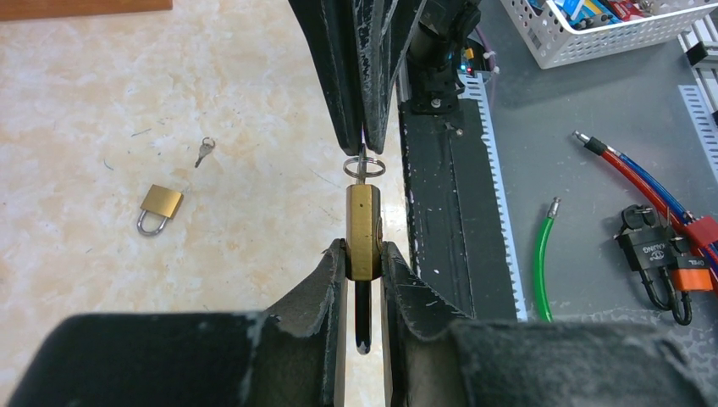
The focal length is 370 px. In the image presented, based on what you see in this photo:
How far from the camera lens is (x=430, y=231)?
454 millimetres

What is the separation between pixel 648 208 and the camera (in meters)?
0.485

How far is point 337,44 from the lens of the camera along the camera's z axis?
0.366ft

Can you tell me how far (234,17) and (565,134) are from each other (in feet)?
1.691

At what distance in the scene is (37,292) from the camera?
377mm

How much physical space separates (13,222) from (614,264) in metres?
0.715

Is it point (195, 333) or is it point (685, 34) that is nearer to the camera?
point (195, 333)

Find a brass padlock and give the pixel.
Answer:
(363, 229)

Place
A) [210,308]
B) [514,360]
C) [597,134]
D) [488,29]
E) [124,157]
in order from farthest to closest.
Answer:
1. [488,29]
2. [597,134]
3. [124,157]
4. [210,308]
5. [514,360]

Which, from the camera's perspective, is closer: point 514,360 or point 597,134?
point 514,360

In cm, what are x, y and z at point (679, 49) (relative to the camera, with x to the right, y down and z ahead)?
(54.8, -26.8, 63.0)

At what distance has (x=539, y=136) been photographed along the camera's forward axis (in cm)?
52.5

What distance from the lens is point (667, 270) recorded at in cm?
46.4

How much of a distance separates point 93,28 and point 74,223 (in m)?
0.283

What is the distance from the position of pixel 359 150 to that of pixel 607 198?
0.501 m

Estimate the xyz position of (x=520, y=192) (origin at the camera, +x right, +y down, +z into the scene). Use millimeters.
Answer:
(208, -14, 488)

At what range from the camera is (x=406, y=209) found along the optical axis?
0.468 m

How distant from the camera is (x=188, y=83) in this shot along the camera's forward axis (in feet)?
1.593

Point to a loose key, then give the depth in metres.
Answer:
[204, 151], 0.455 metres
